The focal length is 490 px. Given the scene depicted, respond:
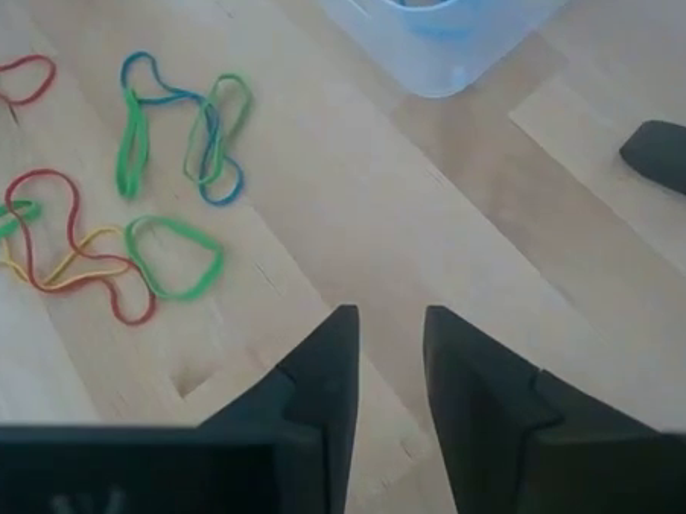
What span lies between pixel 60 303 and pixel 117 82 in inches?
6.12

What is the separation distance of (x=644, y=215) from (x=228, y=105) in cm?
24.3

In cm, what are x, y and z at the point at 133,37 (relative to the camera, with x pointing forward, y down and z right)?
(34.9, -15.7, -15.0)

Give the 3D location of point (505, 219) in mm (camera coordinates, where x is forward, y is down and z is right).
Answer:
(255, -19, 84)

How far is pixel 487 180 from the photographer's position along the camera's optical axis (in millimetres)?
262

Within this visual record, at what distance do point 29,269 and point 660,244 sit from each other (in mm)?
359

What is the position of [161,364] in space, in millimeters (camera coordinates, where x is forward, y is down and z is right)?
(275, 60, -101)

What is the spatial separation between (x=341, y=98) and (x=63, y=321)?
216mm

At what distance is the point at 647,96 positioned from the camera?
0.837 feet

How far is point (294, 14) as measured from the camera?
1.057ft

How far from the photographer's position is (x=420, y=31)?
8.87 inches

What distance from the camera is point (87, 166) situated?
12.82 inches

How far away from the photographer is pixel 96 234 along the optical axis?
30.9cm

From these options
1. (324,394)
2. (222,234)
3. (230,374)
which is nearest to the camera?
(324,394)

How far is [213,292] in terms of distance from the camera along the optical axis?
0.280 metres

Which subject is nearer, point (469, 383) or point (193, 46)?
point (469, 383)

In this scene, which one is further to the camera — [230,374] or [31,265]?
[31,265]

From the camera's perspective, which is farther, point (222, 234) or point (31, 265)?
point (31, 265)

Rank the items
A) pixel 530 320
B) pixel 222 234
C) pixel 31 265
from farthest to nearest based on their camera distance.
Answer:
pixel 31 265
pixel 222 234
pixel 530 320

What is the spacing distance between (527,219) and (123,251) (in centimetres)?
23.3

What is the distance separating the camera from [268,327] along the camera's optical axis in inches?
10.52

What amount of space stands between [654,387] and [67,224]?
340mm

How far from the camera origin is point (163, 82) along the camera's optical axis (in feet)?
1.086
